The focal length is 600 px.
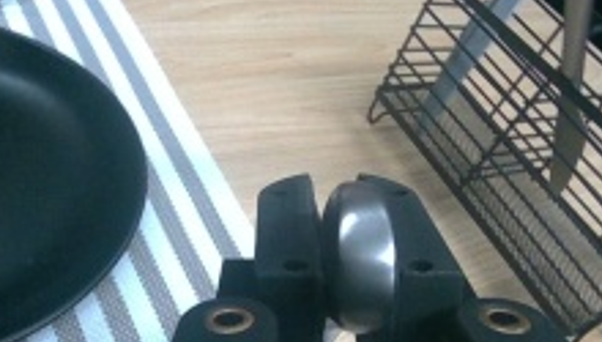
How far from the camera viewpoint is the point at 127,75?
15.17 inches

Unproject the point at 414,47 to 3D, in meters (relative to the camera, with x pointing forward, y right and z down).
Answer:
(0.531, 0.099, -0.107)

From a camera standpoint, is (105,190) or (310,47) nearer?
(105,190)

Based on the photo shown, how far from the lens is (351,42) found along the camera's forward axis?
50.2 cm

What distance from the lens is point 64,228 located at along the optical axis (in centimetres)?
27.6

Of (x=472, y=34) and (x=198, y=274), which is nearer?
(x=198, y=274)

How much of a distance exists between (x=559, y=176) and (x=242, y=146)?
190mm

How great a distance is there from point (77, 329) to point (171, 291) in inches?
1.88

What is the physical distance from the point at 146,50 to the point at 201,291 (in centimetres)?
19.2

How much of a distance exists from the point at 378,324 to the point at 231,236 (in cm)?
24.5

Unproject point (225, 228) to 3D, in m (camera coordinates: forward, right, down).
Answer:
(0.324, -0.042, 0.032)

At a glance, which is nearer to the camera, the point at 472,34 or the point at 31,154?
the point at 31,154

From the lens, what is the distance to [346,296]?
0.266ft

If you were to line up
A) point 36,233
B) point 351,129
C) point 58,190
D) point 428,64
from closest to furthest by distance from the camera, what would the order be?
point 36,233, point 58,190, point 351,129, point 428,64

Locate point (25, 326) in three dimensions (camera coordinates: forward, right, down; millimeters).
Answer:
(221, -106, 60)

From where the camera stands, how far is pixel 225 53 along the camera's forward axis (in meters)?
0.44

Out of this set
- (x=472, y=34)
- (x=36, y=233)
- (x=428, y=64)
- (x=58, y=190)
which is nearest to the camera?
(x=36, y=233)

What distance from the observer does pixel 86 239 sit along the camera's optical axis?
0.27m

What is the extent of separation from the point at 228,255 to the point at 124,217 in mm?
62

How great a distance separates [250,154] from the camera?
0.37 m

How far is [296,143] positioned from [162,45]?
12.0 cm

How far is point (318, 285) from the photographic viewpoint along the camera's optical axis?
80mm

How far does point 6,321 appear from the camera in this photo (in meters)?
0.23
